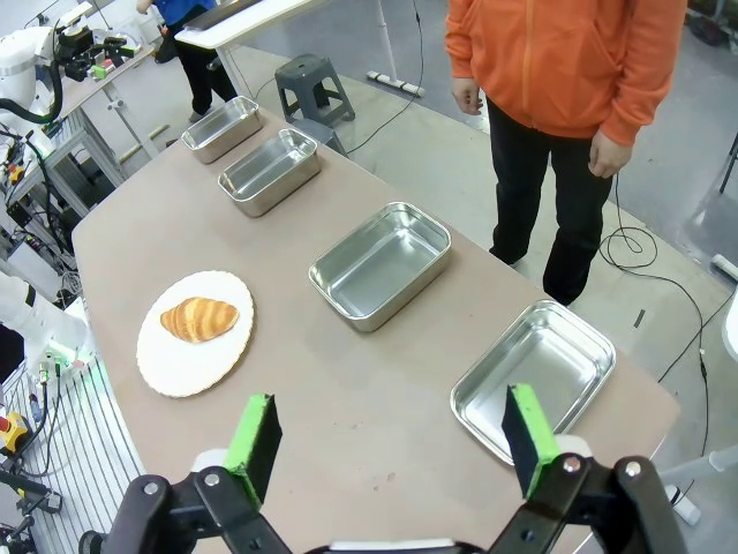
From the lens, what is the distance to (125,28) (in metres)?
3.807

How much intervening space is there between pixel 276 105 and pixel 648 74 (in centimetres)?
257.8

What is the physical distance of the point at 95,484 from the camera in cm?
65.7

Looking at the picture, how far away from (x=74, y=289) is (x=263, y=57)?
8.376ft

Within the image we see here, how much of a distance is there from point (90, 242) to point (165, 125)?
2341mm

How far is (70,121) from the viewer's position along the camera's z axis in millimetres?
1841

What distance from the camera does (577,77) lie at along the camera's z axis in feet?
2.115

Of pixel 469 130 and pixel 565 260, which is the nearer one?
pixel 565 260

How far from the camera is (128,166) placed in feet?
8.275

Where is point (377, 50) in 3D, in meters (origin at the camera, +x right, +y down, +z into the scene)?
(0.064, -1.809, 2.850)

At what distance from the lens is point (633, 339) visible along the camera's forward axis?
1.299m

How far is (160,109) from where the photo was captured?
2979 mm

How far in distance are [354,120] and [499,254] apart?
4.492 ft

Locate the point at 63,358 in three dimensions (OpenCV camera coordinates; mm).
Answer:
(-730, 172, 800)

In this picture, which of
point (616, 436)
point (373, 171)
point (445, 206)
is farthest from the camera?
point (373, 171)

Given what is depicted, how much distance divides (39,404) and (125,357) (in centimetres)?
45.9

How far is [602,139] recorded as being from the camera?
71.9 centimetres

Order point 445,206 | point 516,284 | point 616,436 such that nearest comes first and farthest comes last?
1. point 616,436
2. point 516,284
3. point 445,206

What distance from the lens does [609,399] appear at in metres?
0.438

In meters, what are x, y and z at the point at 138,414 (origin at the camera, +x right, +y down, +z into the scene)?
(-0.364, 0.203, 0.569)

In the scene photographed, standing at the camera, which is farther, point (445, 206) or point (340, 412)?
point (445, 206)

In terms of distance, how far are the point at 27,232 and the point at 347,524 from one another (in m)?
2.455

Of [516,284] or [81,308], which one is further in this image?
[81,308]
